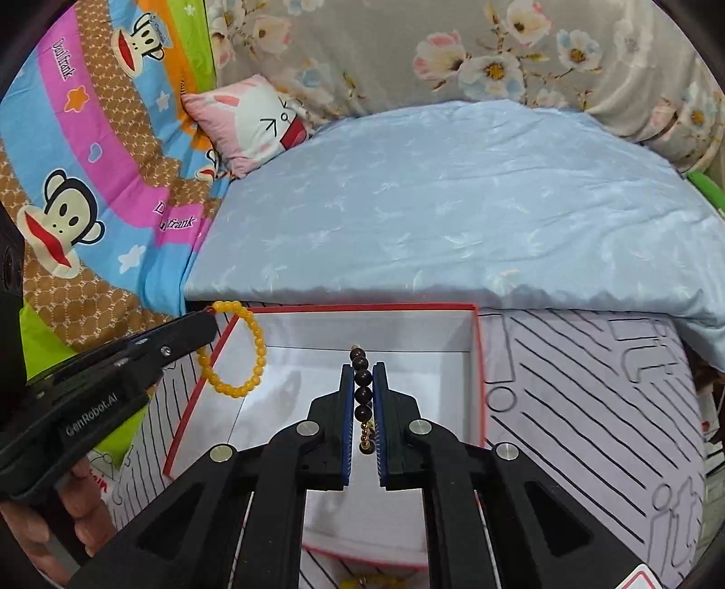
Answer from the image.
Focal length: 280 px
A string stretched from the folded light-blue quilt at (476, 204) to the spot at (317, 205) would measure 25.3 cm.
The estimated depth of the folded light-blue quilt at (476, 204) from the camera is 34.8 cm.
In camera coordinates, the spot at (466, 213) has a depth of 33.7 cm.
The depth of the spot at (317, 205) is 44.3 cm.
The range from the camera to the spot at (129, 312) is 34.5 cm.
